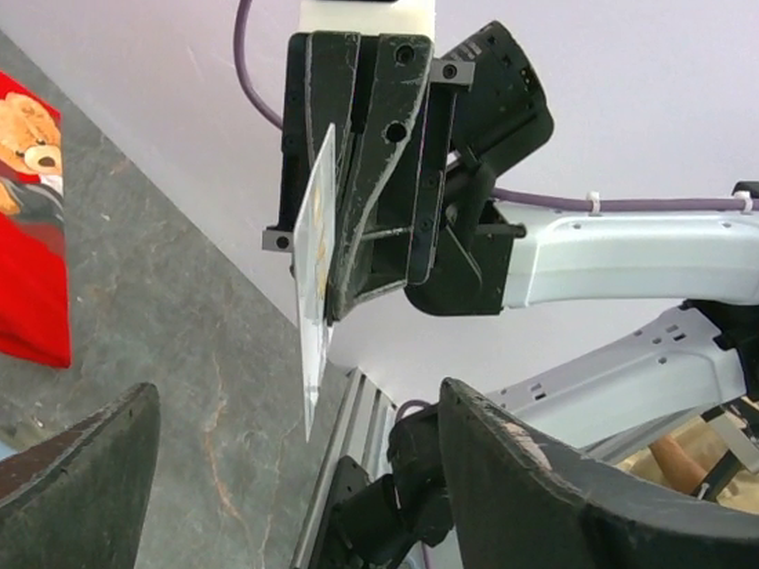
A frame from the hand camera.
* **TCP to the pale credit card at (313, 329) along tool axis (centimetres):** 3.8
